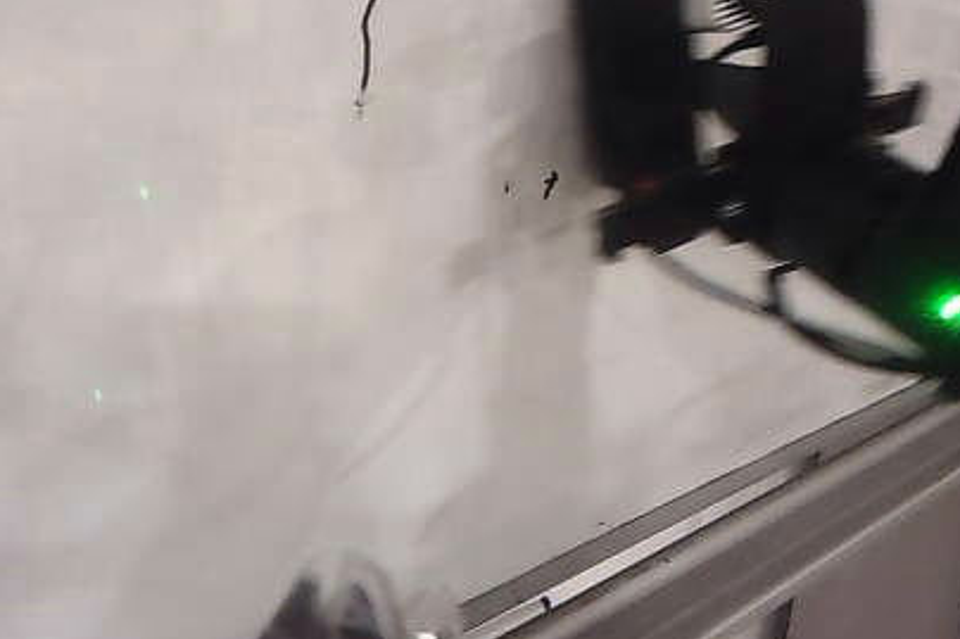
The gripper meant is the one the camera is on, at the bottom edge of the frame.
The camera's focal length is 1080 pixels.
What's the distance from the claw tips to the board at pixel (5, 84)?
281 mm

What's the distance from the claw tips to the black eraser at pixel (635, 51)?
417 mm

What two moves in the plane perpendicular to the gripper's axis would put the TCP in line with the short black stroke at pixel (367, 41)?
18 mm to the left / 78 mm down

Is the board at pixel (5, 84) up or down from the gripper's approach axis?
down

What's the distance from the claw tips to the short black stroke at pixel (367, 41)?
345 mm

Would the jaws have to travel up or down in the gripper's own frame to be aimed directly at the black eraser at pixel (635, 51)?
down

